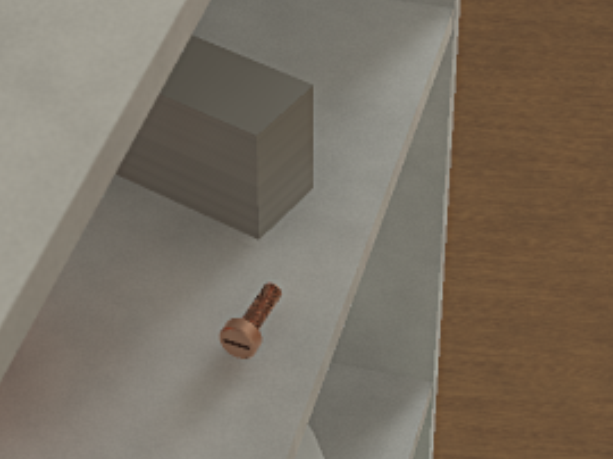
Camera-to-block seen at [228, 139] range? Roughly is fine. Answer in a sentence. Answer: The photo places the block seen at [228, 139] at a depth of 546 millimeters.
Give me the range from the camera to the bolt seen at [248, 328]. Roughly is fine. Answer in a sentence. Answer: The bolt seen at [248, 328] appears at a camera distance of 520 millimeters.
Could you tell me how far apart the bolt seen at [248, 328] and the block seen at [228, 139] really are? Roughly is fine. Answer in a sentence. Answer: Measured in 3D, the distance from the bolt seen at [248, 328] to the block seen at [228, 139] is 59 millimeters.
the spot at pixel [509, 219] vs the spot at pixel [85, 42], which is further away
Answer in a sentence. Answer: In terms of distance to the camera, between the spot at pixel [509, 219] and the spot at pixel [85, 42] the larger belongs to the spot at pixel [509, 219].
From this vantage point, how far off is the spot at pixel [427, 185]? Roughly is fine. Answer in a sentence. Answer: The estimated depth of the spot at pixel [427, 185] from the camera is 708 millimeters.
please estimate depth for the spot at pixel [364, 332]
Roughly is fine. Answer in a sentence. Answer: The camera sees the spot at pixel [364, 332] at a depth of 767 millimeters.
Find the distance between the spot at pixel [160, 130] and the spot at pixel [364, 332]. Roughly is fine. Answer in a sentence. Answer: The straight-line distance between the spot at pixel [160, 130] and the spot at pixel [364, 332] is 227 millimeters.
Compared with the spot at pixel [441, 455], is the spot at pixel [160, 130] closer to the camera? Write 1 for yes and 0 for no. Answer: 1
